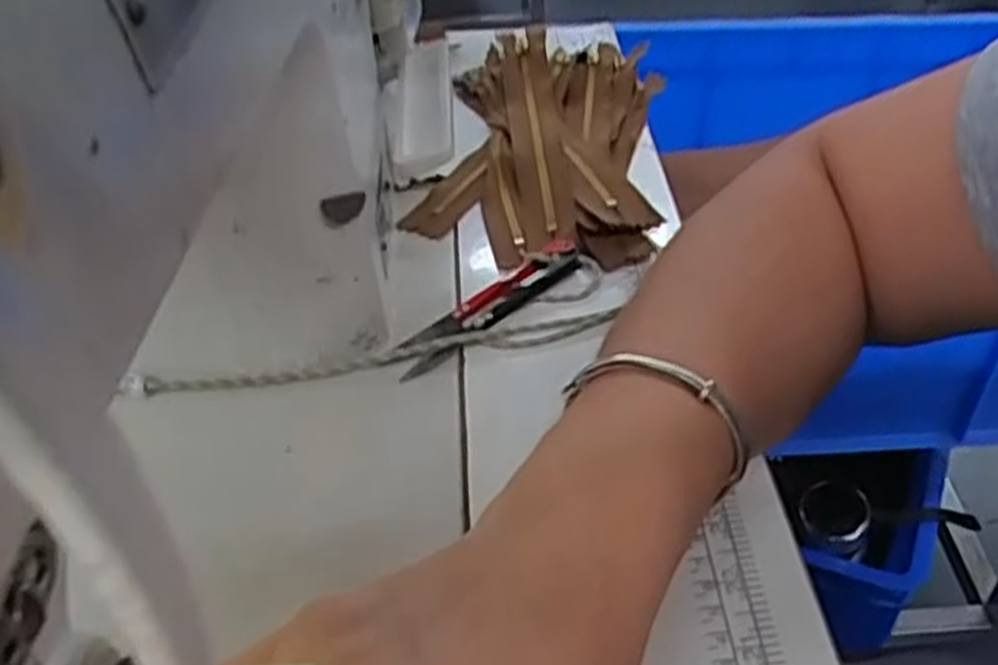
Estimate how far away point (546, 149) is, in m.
0.494
